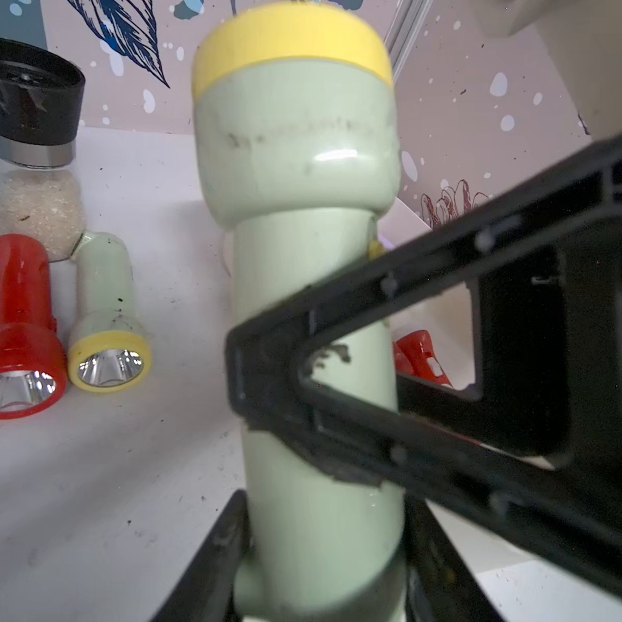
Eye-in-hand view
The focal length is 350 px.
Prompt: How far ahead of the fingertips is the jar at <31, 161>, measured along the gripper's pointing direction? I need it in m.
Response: Roughly 0.185 m

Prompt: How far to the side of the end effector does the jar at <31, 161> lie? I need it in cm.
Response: 19.4 cm to the left

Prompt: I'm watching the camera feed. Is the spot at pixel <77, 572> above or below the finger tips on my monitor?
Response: Below

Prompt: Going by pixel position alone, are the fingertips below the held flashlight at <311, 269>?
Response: Yes

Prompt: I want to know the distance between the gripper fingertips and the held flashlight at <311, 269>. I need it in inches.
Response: Roughly 2.6 in

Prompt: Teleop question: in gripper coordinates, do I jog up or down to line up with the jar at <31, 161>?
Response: Up

